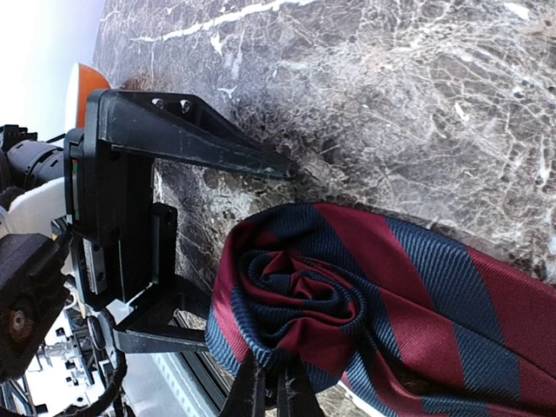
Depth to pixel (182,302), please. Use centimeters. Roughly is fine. roughly 18cm
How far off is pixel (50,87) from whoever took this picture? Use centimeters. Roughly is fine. roughly 47cm
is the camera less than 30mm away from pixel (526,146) no
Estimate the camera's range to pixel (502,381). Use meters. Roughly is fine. roughly 0.06m
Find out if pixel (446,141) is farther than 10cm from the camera no
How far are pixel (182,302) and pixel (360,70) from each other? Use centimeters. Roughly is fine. roughly 17cm
